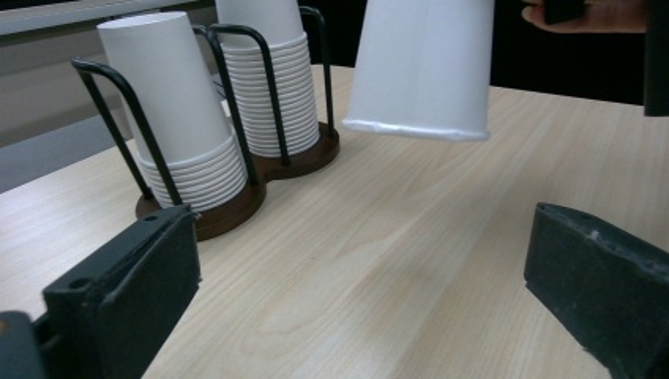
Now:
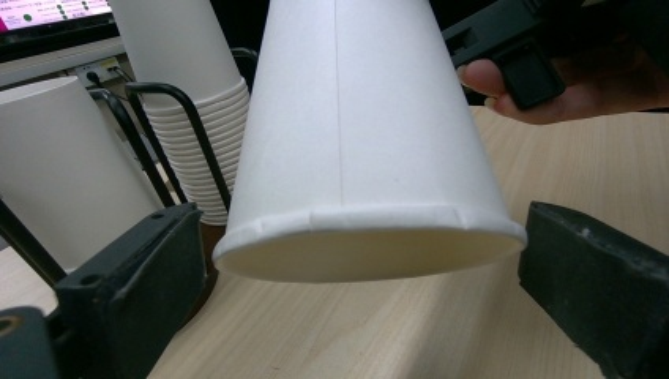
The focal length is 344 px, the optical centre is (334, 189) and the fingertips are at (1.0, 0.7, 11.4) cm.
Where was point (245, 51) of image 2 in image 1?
[309, 9]
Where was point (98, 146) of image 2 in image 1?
[197, 71]
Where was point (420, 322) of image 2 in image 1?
[430, 241]
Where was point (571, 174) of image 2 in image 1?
[577, 151]
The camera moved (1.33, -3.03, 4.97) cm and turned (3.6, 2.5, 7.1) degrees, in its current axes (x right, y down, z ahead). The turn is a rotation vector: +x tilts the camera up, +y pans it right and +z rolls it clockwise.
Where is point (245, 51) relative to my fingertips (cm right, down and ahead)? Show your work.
Same point in image 1: (309, 9)
Lens distortion: small
With the camera's turn undone = (309, 9) rotated by (-3.6, -2.5, -7.1) degrees = (275, 40)
Shift in x = 275 - 245 = 30 px
Pixels from centre = 275 - 334 = -59 px
Depth = (focal length * move right - pixels from centre * move ahead) / shift = (344 * 1.33 - (-59) * 4.97) / 30 = (457.52 - (-293.23)) / 30 = 750.75 / 30 = 25.0 cm
Right of the camera = (x - centre x) * depth / focal length = (245 - 334) * 25.0 / 344 = -6.5 cm
Down from the camera = (y - centre y) * depth / focal length = (51 - 189) * 25.0 / 344 = -10.0 cm
From the fingertips = (right, down, depth) - fingertips = (-6.5, -10.0, 25.0) - (1.0, 0.7, 11.4) = (-7.5, -10.7, 13.6) cm
Between the fingers? no
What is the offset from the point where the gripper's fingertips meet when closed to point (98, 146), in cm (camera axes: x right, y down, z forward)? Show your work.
Same point in image 1: (197, 71)
Lens distortion: small
With the camera's turn undone = (197, 71) rotated by (-3.6, -2.5, -7.1) degrees = (170, 111)
Shift in x = 170 - 98 = 72 px
Pixels from centre = 170 - 334 = -164 px
Depth = (focal length * move right - pixels from centre * move ahead) / shift = (344 * 1.33 - (-164) * 4.97) / 72 = (457.52 - (-815.08)) / 72 = 1272.6 / 72 = 17.7 cm
Right of the camera ≈ -12.3 cm
Down from the camera ≈ -2.3 cm
From the fingertips = (right, down, depth) - fingertips = (-12.3, -2.3, 17.7) - (1.0, 0.7, 11.4) = (-13.3, -3.0, 6.3) cm
Between the fingers? no
